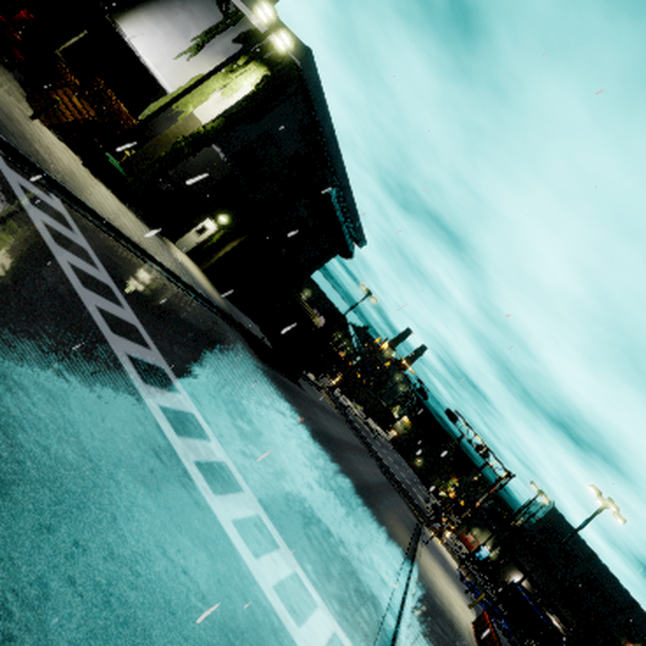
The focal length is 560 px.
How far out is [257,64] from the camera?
81.2 ft

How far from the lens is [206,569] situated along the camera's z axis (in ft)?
29.2

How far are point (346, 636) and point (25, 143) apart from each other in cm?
1561

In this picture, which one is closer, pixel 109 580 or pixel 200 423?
pixel 109 580

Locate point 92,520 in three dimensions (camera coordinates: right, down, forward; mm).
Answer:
(-2757, 2333, 7166)

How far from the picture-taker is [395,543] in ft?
94.0

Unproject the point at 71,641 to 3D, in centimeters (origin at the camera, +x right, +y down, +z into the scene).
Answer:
(-229, 289, 556)

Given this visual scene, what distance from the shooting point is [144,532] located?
26.4 feet

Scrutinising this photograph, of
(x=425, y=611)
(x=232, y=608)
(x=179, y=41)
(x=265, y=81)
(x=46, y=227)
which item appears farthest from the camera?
(x=179, y=41)

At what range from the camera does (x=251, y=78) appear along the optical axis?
80.5ft

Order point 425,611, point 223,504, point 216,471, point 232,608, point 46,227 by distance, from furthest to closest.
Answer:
point 425,611 → point 46,227 → point 216,471 → point 223,504 → point 232,608

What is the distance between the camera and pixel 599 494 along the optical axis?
30.8 meters

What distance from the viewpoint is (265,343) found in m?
38.0

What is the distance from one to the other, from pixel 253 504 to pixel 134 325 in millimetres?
5347

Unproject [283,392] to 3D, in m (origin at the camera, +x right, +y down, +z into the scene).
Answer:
(-2.04, 3.57, 30.96)

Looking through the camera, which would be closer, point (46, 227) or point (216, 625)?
point (216, 625)

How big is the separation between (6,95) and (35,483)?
56.2 feet

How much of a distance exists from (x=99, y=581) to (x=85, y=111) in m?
21.2

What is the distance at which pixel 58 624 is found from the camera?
220 inches

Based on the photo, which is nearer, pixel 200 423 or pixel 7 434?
pixel 7 434

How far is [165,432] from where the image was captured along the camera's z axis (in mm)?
11338

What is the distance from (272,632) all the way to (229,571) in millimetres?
1172

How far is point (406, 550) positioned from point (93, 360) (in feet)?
79.3
